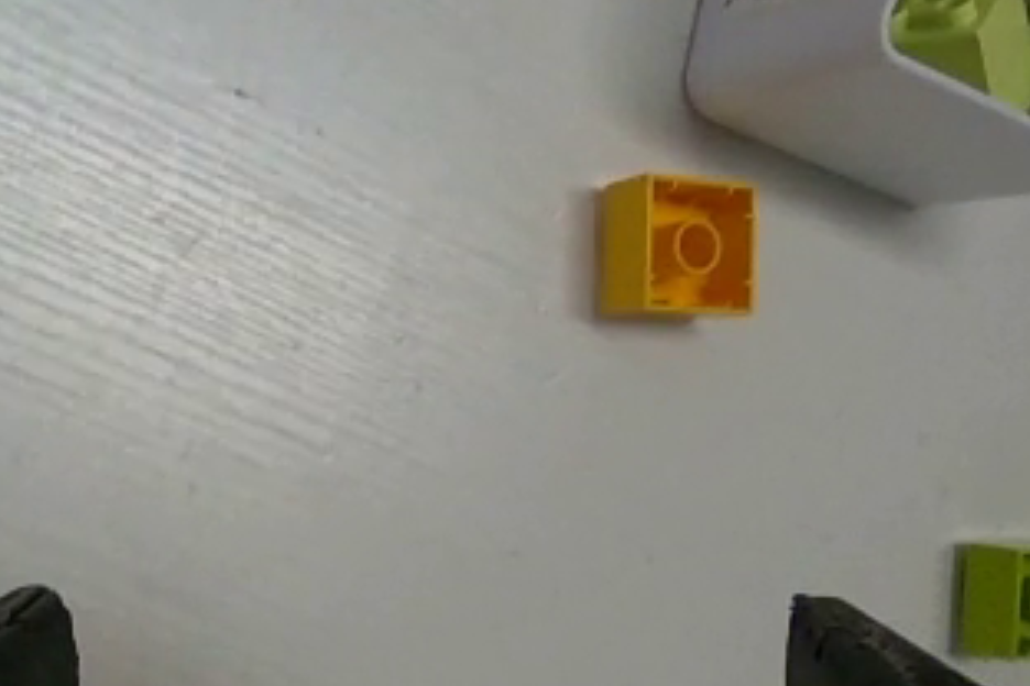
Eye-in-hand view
If the lime-yellow studded plastic brick at pixel [1028, 598] and the small orange lego at pixel [675, 235] were both pushed leftward across the camera's view, which of the small orange lego at pixel [675, 235] or the lime-yellow studded plastic brick at pixel [1028, 598] would be in the lead?
The small orange lego.
Discarding the one that sits lower in the picture, which of the small orange lego at pixel [675, 235] or the lime-yellow lego at pixel [962, 21] is kept?
The lime-yellow lego.
Sweeping the small orange lego at pixel [675, 235] farther from the lime-yellow studded plastic brick at pixel [1028, 598]: fingers go on which side of the small orange lego at pixel [675, 235], right or left, in the camera view?
Right.
